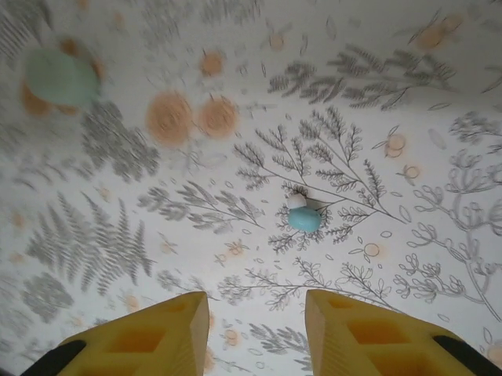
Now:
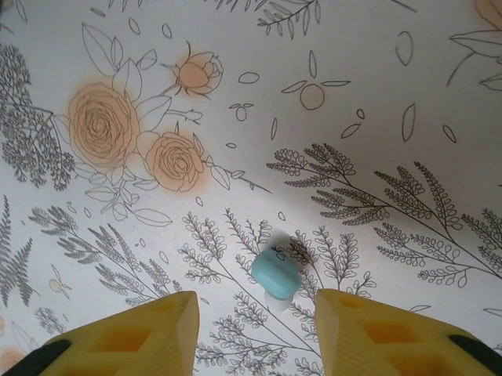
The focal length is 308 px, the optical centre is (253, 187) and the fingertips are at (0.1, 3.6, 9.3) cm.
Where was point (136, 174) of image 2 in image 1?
[196, 138]
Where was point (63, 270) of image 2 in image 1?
[168, 232]
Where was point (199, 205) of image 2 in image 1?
[239, 137]
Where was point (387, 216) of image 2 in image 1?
[345, 84]
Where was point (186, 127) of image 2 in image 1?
[216, 94]
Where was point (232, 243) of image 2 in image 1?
[267, 150]
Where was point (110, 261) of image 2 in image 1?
[196, 207]
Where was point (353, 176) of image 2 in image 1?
[316, 72]
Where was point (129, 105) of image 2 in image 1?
[180, 99]
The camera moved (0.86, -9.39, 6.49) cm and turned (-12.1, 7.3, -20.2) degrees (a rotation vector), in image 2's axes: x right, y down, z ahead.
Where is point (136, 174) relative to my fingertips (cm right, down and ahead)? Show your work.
Match in image 1: (196, 138)
Lens distortion: small
Without the rotation = (196, 138) rotated by (12.1, -7.3, 20.2) degrees = (185, 40)
Disparity in y = 40 - 174 = -134 px
Pixels from centre = 40 - 187 = -147 px
Depth = (focal length * move down - pixels from centre * move ahead) / disparity = (308 * (-9.39) - (-147) * 6.49) / (-134) = (-2892.12 - (-954.03)) / (-134) = -1938.09 / (-134) = 14.5 cm
Right of the camera = (x - centre x) * depth / focal length = (136 - 253) * 14.5 / 308 = -5.5 cm
Down from the camera = (y - centre y) * depth / focal length = (174 - 187) * 14.5 / 308 = -0.6 cm
Offset = (right, down, depth) - fingertips = (-5.5, -0.6, 14.5) - (0.1, 3.6, 9.3) = (-5.6, -4.2, 5.2) cm
Between the fingers? no
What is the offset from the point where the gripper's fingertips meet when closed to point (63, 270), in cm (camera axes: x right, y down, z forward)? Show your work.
Match in image 1: (168, 232)
Lens distortion: small
Without the rotation = (168, 232) rotated by (12.1, -7.3, 20.2) degrees = (125, 128)
Disparity in y = 128 - 270 = -142 px
Pixels from centre = 128 - 187 = -59 px
Depth = (focal length * move down - pixels from centre * move ahead) / disparity = (308 * (-9.39) - (-59) * 6.49) / (-142) = (-2892.12 - (-382.91)) / (-142) = -2509.21 / (-142) = 17.7 cm
Right of the camera ≈ -11.1 cm
Down from the camera ≈ 4.8 cm
Offset = (right, down, depth) - fingertips = (-11.1, 4.8, 17.7) - (0.1, 3.6, 9.3) = (-11.2, 1.2, 8.4) cm
Between the fingers? no
